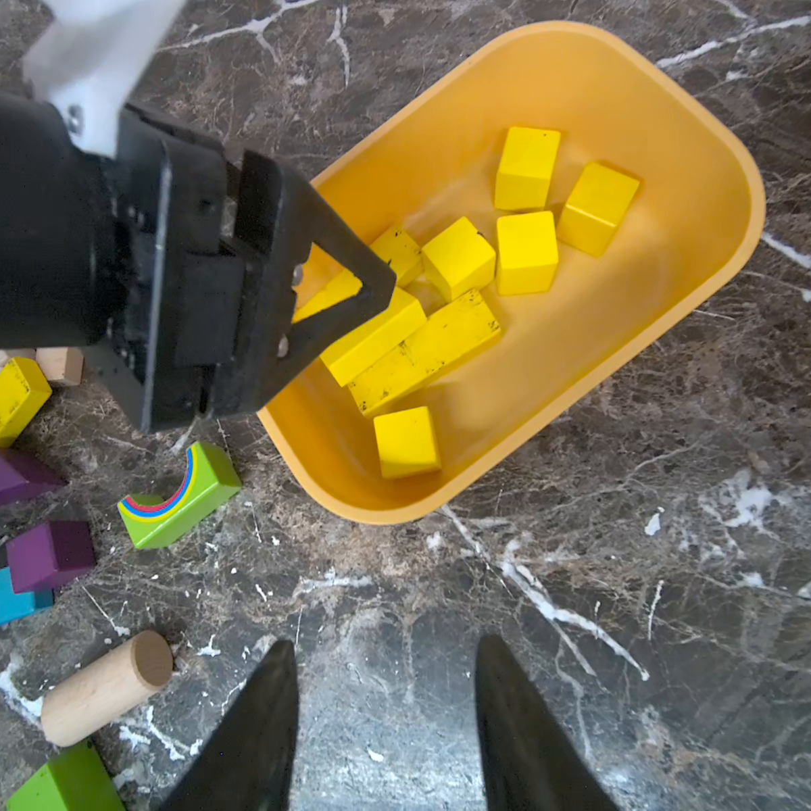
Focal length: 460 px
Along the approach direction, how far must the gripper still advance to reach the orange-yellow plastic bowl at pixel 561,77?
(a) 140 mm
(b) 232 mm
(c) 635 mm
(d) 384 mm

b

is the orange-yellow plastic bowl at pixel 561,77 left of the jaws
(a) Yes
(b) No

b

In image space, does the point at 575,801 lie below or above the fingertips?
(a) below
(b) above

a

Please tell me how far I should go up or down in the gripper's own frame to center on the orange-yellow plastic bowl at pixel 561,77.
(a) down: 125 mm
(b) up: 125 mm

b

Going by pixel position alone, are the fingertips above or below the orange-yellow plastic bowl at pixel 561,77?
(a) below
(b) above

a

